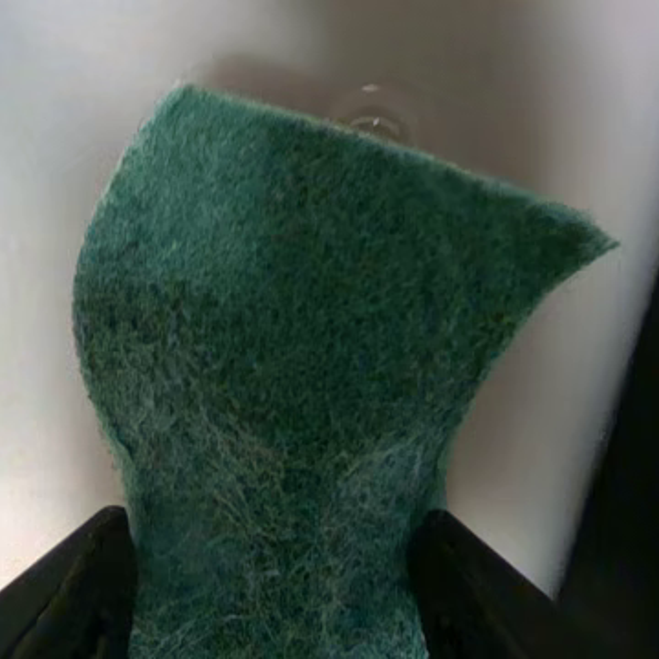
Measured at the fingertips, my distance to the green sponge is 4 centimeters.
